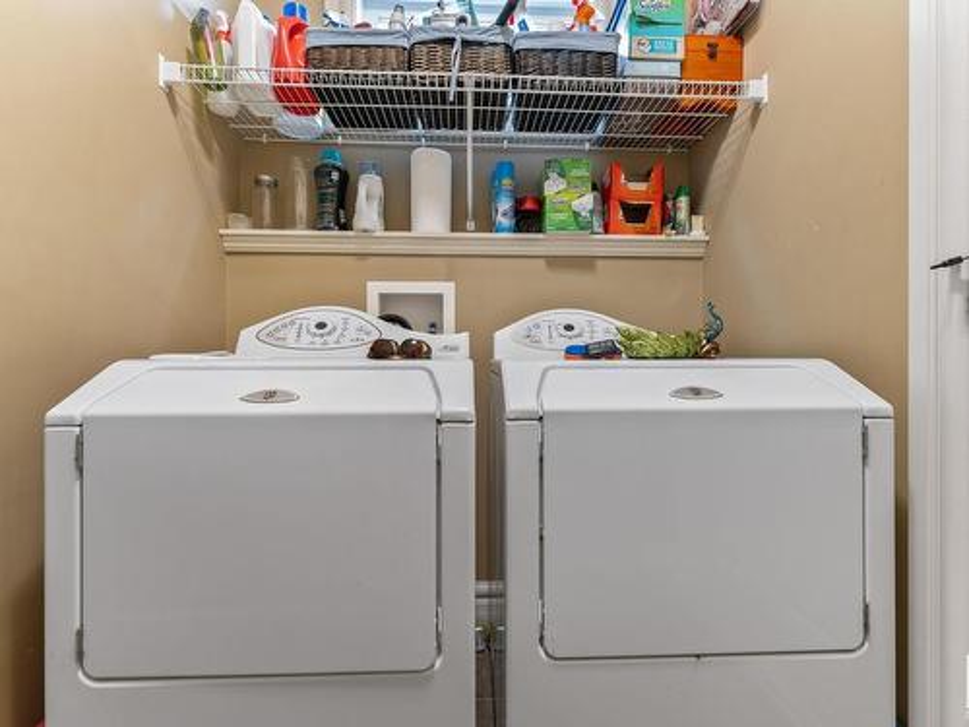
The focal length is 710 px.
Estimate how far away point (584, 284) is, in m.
2.158
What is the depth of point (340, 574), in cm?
120.0
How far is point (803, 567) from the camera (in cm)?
123.8
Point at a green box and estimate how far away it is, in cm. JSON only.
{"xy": [568, 196], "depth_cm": 205.9}
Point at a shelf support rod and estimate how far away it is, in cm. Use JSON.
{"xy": [469, 152], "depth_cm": 200.5}
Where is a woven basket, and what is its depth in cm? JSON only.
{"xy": [361, 61], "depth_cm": 179.6}
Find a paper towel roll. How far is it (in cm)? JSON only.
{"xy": [431, 190], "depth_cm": 208.3}
